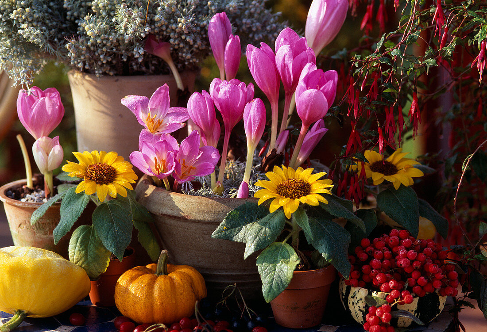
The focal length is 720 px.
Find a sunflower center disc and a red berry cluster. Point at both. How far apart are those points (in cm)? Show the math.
Sunflower center disc: at (293, 188), depth ≈ 80.7 cm
Red berry cluster: at (403, 267), depth ≈ 80.2 cm
Offset in the image plane ≈ 15.0 cm
Depth offset = 80.7 - 80.2 = 0.5 cm
Distance = sqrt(offset in the image plane^2 + depth offset^2) = sqrt(15.0^2 + 0.5^2) = 15.0 cm
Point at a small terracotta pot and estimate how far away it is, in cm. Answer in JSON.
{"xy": [303, 298], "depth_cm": 82.3}
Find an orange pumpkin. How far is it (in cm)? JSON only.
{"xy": [159, 291], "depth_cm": 83.0}
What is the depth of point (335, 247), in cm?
79.2
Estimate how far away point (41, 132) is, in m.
0.946
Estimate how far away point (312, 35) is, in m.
0.918
